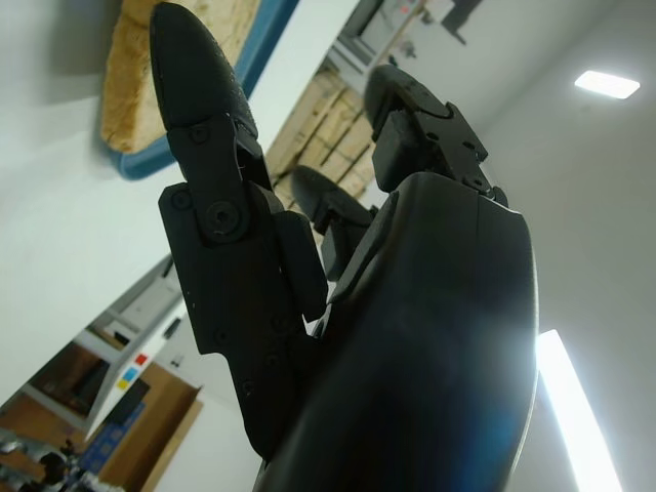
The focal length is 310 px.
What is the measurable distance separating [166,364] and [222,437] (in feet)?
2.849

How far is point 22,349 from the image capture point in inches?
10.77

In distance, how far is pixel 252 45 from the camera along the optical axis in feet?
0.843

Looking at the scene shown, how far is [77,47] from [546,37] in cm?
460.7

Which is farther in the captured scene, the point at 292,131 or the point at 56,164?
the point at 292,131

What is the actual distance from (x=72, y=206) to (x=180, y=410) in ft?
10.602

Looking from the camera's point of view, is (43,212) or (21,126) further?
(43,212)

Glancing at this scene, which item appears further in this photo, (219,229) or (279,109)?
(279,109)

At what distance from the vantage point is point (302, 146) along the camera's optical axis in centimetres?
310.4

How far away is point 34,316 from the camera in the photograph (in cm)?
25.6

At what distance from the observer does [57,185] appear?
0.576ft

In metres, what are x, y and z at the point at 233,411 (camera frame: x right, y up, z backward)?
(-0.839, -1.659, -3.028)

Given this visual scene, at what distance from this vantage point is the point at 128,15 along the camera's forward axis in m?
0.121

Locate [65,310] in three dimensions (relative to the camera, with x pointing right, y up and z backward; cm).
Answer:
(-25.0, -6.7, -30.2)

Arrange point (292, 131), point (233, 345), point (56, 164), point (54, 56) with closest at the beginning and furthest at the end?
1. point (233, 345)
2. point (54, 56)
3. point (56, 164)
4. point (292, 131)

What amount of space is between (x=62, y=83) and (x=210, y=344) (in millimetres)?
139

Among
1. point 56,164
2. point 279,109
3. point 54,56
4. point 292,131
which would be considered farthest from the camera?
point 292,131

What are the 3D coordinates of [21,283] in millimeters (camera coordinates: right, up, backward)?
(-206, -28, -209)

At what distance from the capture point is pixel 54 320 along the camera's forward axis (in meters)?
0.298

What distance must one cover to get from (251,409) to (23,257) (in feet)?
0.700

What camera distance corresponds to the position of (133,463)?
241.5 cm

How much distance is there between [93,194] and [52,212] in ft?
0.098

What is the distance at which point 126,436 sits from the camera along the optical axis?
2496mm
